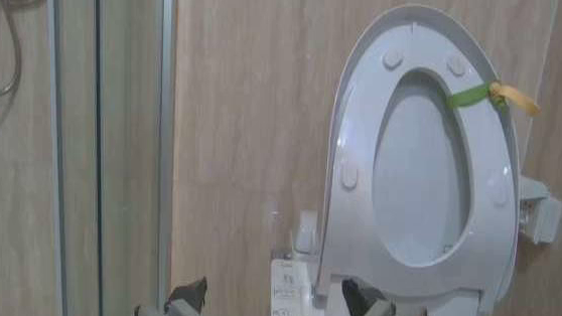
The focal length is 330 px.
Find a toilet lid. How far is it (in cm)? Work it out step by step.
Location: (422, 217)
Endpoints: (329, 147), (517, 163)
Size in the image = √((517 − 329)² + (163 − 147)²) = 189 px
Physical size ≈ 37.7 cm
Depth = focal length × physical size ÷ size in the image = 330 × 37.7 ÷ 189 = 65.8 cm
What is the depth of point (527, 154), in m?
1.00
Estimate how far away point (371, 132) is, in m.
0.66
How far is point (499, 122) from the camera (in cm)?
66.3
